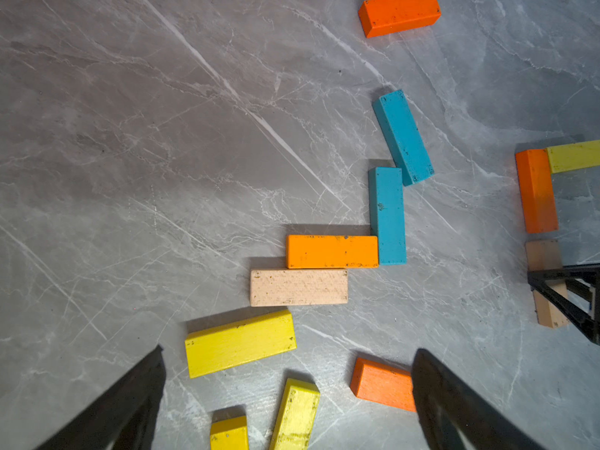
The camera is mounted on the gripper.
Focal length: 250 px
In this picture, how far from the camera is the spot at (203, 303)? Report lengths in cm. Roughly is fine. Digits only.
22
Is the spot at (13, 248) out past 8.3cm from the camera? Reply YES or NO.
YES
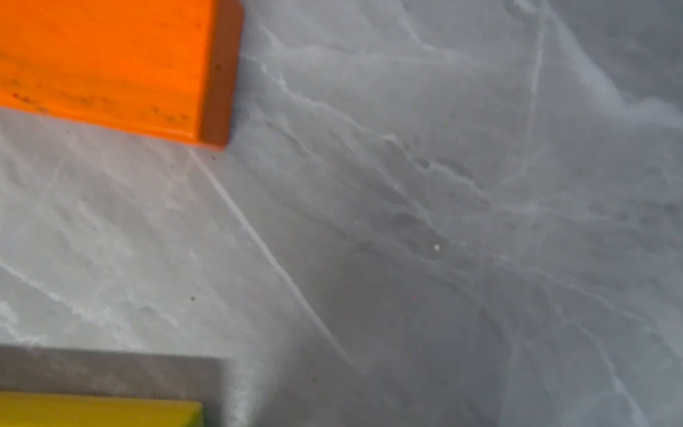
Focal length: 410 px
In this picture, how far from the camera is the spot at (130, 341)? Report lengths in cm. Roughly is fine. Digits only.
10
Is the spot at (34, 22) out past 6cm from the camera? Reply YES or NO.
YES
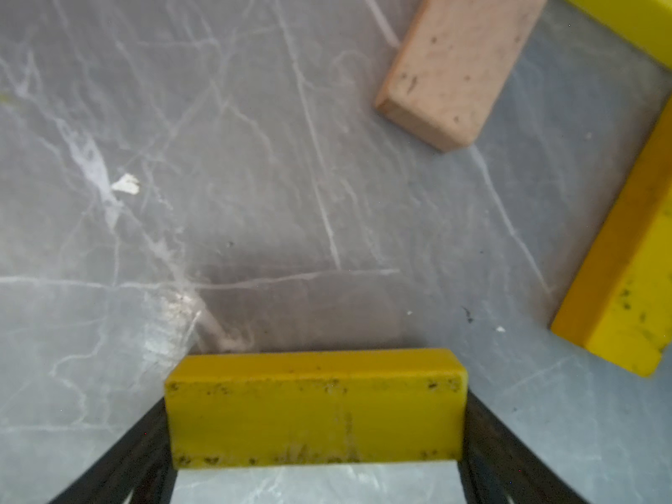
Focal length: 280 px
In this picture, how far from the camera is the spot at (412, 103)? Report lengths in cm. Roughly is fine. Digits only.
8
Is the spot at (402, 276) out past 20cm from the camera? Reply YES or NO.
NO
